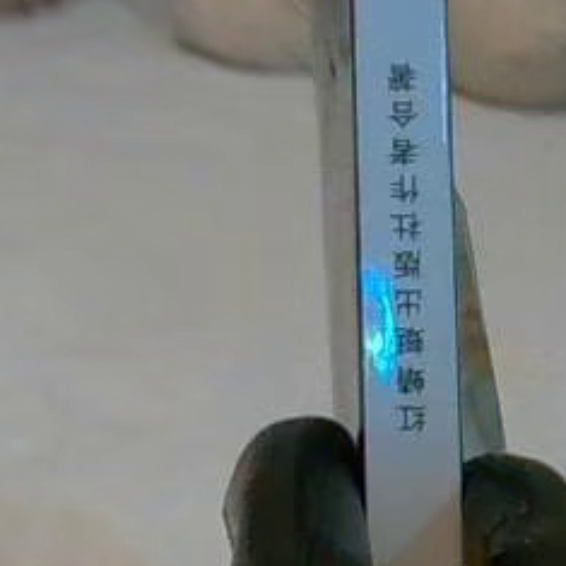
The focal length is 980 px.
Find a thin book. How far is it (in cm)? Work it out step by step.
Position in the image: (403, 210)
Edges: (350, 426), (461, 421)
Size in the image = √((461 − 350)² + (426 − 421)²) = 111 px
True size ≈ 1.0 cm
Depth = focal length × true size / size in the image = 980 × 1.0 / 111 = 8.8 cm
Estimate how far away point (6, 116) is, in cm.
79.5
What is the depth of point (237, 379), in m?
0.454
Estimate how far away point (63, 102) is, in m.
0.833
